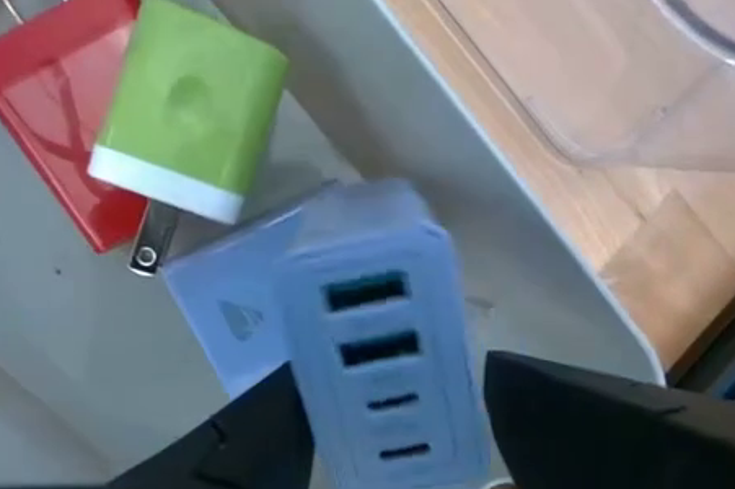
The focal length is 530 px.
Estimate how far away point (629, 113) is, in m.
0.193
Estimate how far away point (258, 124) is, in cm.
10.9
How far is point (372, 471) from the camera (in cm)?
8.7
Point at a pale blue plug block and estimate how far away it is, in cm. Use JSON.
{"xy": [377, 362], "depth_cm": 8.2}
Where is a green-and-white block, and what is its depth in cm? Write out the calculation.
Pixel: (186, 106)
Opposite edges: (116, 84), (269, 135)
Apparent size = √((269 − 116)² + (135 − 84)²) = 161 px
Physical size ≈ 3.1 cm
Distance from the camera = focal length × physical size ÷ apparent size = 530 × 3.1 ÷ 161 = 10.2 cm
